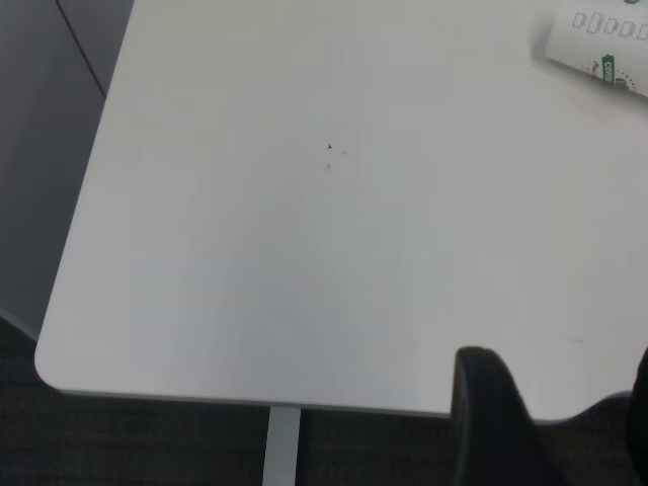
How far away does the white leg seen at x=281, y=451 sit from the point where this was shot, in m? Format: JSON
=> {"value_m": 1.229}
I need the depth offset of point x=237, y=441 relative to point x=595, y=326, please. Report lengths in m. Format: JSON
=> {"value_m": 0.770}
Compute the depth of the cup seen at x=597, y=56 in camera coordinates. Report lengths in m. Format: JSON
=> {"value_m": 0.565}
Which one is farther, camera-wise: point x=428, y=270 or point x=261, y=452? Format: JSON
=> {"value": "point x=261, y=452"}
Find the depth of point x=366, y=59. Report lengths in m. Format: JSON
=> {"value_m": 0.609}
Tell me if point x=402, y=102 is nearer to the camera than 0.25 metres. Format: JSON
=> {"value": false}
